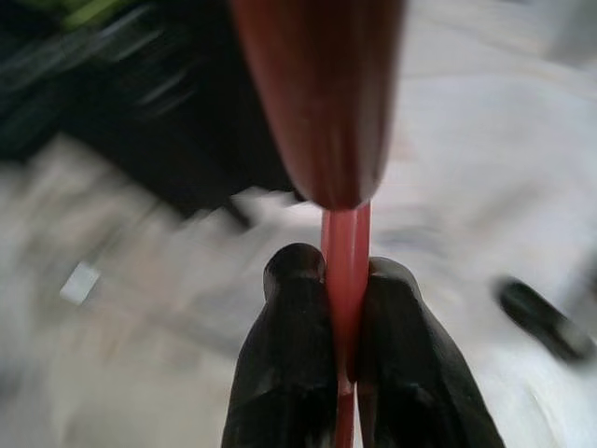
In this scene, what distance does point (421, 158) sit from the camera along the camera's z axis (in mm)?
863

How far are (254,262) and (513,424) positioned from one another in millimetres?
579

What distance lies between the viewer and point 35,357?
0.859 meters

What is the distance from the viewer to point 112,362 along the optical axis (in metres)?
0.831

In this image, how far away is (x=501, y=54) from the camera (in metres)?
0.907

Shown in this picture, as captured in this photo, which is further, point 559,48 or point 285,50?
point 559,48

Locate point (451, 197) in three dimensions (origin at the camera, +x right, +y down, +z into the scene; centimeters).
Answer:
(32.6, -5.7, 83.0)

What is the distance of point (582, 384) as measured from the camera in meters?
0.677

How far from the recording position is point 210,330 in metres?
0.817

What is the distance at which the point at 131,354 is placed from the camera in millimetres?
830

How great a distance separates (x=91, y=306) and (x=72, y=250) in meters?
0.152

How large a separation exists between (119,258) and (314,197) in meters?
0.921

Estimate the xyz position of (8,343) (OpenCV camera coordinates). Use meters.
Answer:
(-0.683, 0.280, 0.876)

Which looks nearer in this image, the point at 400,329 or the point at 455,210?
the point at 400,329

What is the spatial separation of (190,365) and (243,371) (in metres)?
0.822

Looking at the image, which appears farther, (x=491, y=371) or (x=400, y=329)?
(x=491, y=371)

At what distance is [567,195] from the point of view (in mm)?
803

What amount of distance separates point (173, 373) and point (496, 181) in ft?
2.671

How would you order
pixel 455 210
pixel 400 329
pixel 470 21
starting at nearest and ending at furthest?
pixel 400 329 → pixel 455 210 → pixel 470 21

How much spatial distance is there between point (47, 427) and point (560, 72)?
1.397 metres

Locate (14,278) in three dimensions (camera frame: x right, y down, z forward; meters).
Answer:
(-0.700, 0.134, 0.915)

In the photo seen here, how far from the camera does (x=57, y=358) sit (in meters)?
0.850

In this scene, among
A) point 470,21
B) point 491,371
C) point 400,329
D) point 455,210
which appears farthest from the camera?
point 470,21
